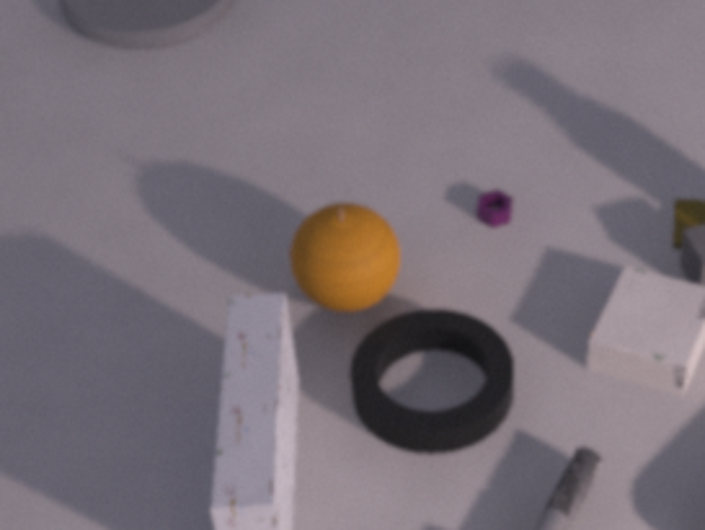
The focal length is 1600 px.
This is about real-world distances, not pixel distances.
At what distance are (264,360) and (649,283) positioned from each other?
288 mm

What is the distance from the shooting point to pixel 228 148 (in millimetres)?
1300

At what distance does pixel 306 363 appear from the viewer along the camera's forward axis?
3.706ft

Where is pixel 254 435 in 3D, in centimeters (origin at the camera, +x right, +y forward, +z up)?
(-5.9, 97.2, -10.3)

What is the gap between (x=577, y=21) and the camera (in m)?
1.391

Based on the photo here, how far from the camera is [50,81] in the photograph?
1.375 m

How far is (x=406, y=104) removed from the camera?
4.348 ft

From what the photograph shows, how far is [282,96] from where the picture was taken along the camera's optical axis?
134.2cm

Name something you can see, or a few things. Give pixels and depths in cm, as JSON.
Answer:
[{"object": "bolt", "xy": [551, 528], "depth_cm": 98.2}]

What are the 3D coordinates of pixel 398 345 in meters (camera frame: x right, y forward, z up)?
(0.032, 1.115, -0.055)

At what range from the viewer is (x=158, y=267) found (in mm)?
1208

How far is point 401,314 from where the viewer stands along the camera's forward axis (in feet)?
3.687
